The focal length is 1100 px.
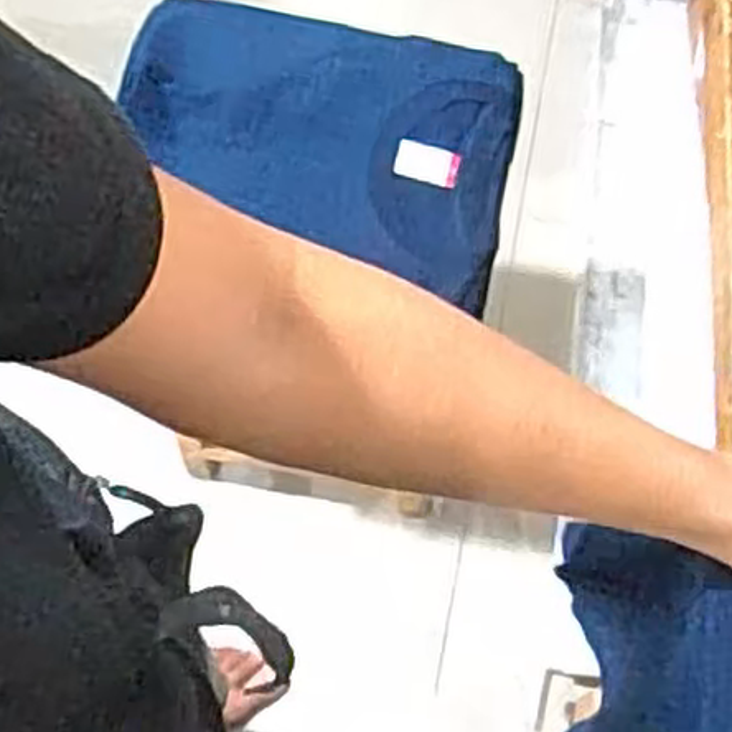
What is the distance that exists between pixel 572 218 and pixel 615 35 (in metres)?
0.283

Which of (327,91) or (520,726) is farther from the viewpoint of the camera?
(520,726)

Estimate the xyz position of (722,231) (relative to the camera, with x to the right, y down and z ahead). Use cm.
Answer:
(24.5, -9.2, 73.3)

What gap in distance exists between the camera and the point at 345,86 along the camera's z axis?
3.216 ft

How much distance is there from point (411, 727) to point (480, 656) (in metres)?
0.114

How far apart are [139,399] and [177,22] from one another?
728 millimetres

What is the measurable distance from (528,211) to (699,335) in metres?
0.315

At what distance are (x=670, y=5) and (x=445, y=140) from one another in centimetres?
79.5

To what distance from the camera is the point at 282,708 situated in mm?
1325

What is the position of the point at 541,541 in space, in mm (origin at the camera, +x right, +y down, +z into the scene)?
(219, 218, 1362)

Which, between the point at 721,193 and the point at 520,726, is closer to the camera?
the point at 721,193

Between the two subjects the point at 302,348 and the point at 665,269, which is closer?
the point at 302,348

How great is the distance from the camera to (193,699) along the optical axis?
1.427 feet

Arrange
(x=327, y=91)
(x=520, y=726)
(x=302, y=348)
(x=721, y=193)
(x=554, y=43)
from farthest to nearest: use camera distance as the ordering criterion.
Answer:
(x=554, y=43) → (x=520, y=726) → (x=327, y=91) → (x=721, y=193) → (x=302, y=348)

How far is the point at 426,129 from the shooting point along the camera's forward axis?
0.969m

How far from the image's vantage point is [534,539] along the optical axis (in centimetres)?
136.7

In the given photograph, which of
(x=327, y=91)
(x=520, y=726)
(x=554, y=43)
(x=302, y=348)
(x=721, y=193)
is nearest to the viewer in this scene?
(x=302, y=348)

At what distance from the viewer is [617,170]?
1490 mm

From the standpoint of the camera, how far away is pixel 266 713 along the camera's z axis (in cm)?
132.8

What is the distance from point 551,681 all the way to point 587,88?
81.9cm

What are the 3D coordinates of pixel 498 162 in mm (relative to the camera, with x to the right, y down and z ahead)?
(119, -182, 976)

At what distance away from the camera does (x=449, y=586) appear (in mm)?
1373

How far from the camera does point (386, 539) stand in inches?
55.25
